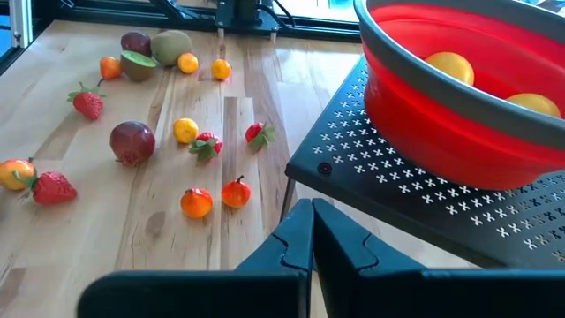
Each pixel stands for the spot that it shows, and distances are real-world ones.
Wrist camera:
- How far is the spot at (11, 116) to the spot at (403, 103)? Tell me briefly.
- roughly 463 mm
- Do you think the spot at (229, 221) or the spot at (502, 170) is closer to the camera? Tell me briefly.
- It's the spot at (502, 170).
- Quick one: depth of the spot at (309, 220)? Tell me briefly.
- Looks like 84 mm.
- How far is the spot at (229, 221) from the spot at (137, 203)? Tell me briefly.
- It's about 101 mm.
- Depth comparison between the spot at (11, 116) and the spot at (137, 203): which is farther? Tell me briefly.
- The spot at (11, 116) is further away.
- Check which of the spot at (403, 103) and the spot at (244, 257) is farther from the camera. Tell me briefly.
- The spot at (244, 257) is more distant.
